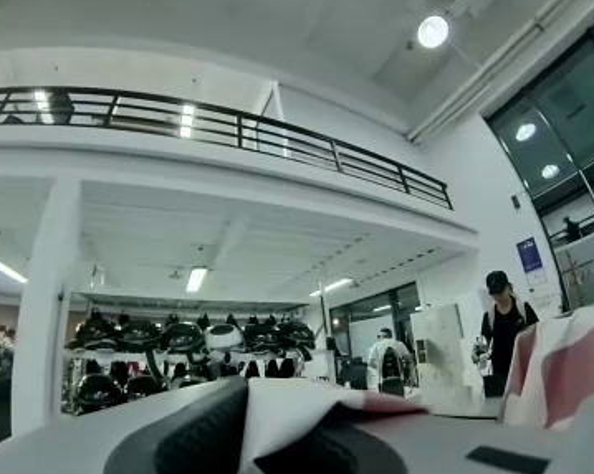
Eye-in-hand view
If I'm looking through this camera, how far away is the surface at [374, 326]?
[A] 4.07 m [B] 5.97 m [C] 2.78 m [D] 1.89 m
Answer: B
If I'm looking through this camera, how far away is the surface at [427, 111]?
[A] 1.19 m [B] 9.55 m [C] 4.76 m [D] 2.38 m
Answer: C
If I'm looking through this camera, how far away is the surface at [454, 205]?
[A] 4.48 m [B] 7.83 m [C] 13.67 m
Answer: A
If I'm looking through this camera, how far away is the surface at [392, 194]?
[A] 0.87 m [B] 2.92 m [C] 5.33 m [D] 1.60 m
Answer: B
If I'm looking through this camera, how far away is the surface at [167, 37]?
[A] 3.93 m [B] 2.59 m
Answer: B
